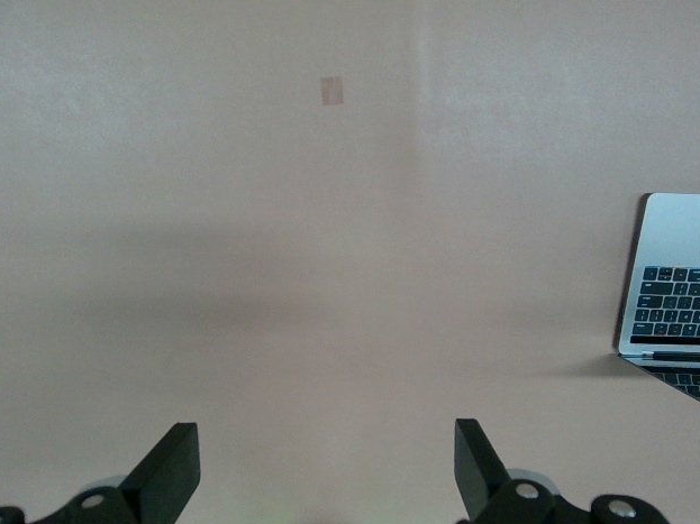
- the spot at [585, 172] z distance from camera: 51.3cm
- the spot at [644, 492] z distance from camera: 61.7cm
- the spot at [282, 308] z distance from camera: 55.4cm
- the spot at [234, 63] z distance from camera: 48.7cm
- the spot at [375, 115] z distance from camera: 49.9cm
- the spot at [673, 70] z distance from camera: 48.6cm
